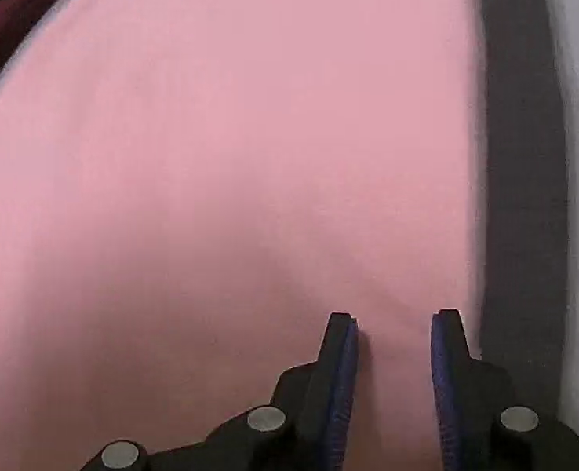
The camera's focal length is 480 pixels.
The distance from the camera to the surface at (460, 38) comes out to 17.5 cm.
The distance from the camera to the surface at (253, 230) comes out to 15.6 cm.
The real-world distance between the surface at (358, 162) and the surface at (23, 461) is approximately 16.1 cm.
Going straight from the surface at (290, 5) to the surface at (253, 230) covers 12.9 cm.
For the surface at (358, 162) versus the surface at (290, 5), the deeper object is the surface at (290, 5).
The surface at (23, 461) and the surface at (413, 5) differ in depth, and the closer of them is the surface at (23, 461).
